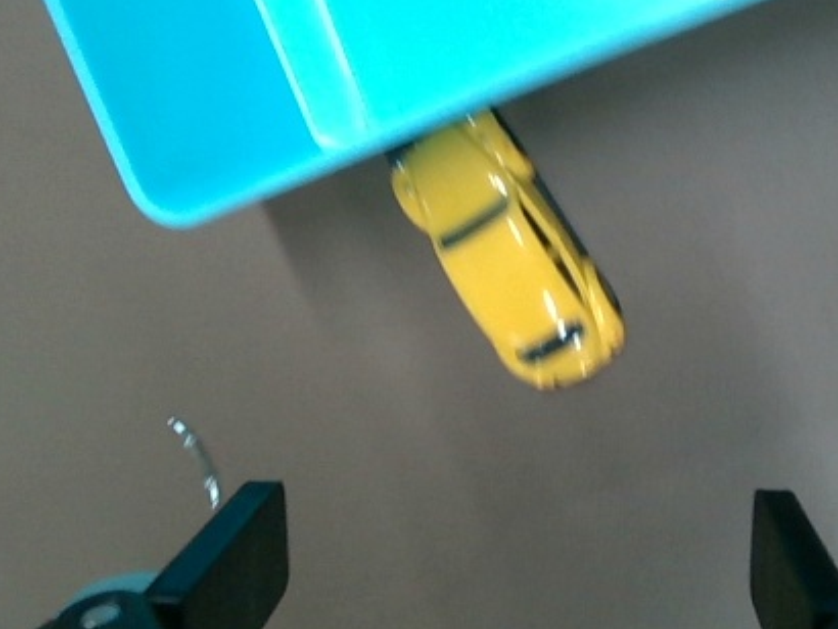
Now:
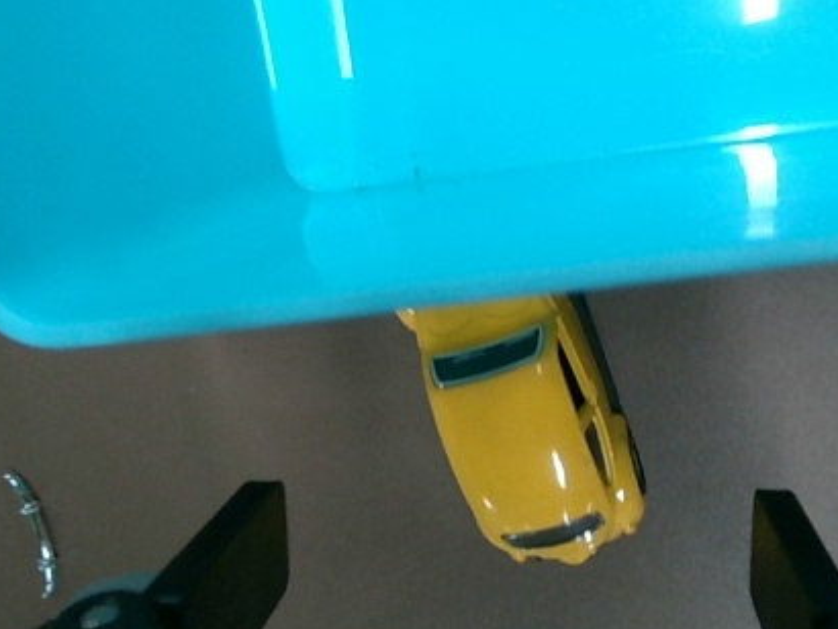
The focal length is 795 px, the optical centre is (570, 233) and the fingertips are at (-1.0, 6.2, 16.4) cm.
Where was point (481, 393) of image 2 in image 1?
[473, 247]
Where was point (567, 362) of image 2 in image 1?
[530, 215]
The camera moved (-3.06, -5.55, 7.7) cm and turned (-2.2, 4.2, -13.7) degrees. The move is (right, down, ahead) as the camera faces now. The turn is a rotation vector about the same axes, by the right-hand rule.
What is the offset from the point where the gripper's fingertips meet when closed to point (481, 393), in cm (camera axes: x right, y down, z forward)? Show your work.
In image 1: (473, 247)
Lens distortion: small
Without the rotation = (473, 247) rotated by (2.2, -4.2, 13.7) degrees = (417, 186)
Disparity in y = 186 − 393 = -207 px
Pixels from centre = 186 − 233 = -47 px
Depth = (focal length × move down − pixels from centre × move ahead) / disparity = (795 × (-5.55) − (-47) × 7.7) / (-207) = (-4412.25 − (-361.9)) / (-207) = -4050.35 / (-207) = 19.6 cm
Right of the camera = (x − centre x) × depth / focal length = (481 − 570) × 19.6 / 795 = -2.2 cm
Down from the camera = (y − centre y) × depth / focal length = (393 − 233) × 19.6 / 795 = 3.9 cm
Offset = (right, down, depth) − fingertips = (-2.2, 3.9, 19.6) − (-1.0, 6.2, 16.4) = (-1.2, -2.3, 3.2) cm
Between the fingers? no
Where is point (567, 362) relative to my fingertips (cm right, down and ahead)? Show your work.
In image 1: (530, 215)
Lens distortion: small
Without the rotation = (530, 215) rotated by (2.2, -4.2, 13.7) degrees = (481, 168)
Disparity in y = 168 − 362 = -194 px
Pixels from centre = 168 − 233 = -65 px
Depth = (focal length × move down − pixels from centre × move ahead) / disparity = (795 × (-5.55) − (-65) × 7.7) / (-194) = (-4412.25 − (-500.5)) / (-194) = -3911.75 / (-194) = 20.2 cm
Right of the camera = (x − centre x) × depth / focal length = (567 − 570) × 20.2 / 795 = -0.1 cm
Down from the camera = (y − centre y) × depth / focal length = (362 − 233) × 20.2 / 795 = 3.3 cm
Offset = (right, down, depth) − fingertips = (-0.1, 3.3, 20.2) − (-1.0, 6.2, 16.4) = (0.9, -2.9, 3.8) cm
Between the fingers? no
